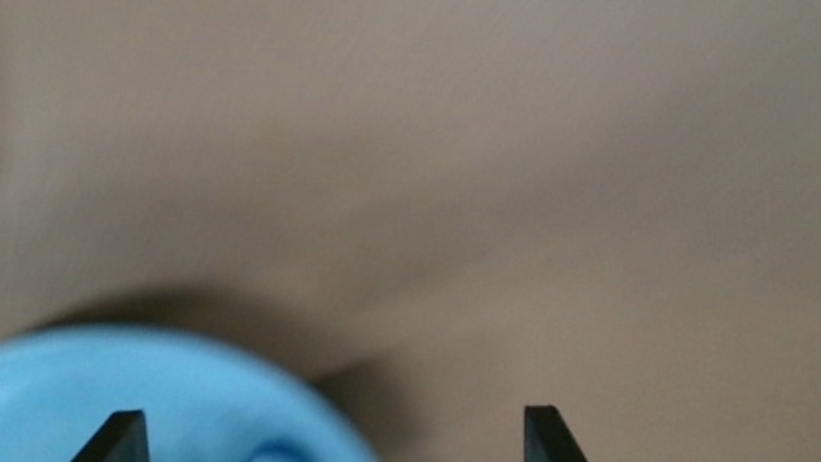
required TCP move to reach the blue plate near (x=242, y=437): Left: 36 mm, down: 34 mm and forward: 51 mm.
